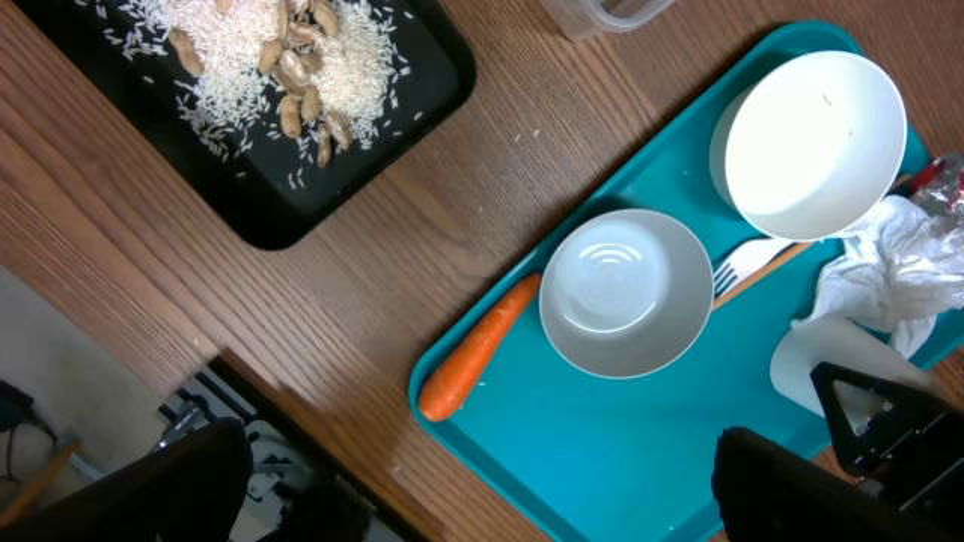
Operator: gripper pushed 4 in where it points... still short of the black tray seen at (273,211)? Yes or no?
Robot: yes
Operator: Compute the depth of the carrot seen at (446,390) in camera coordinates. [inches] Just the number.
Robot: 14.2
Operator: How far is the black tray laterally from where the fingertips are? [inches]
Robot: left 5.8
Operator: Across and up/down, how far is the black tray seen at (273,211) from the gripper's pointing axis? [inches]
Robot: left 5.8, down 1.6
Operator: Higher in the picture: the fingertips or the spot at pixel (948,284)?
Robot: the spot at pixel (948,284)
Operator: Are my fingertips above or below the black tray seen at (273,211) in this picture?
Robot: below
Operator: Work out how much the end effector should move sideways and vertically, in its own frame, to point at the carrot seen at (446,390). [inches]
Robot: left 1.1, down 6.5
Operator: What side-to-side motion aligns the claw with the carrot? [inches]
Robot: left 1.1
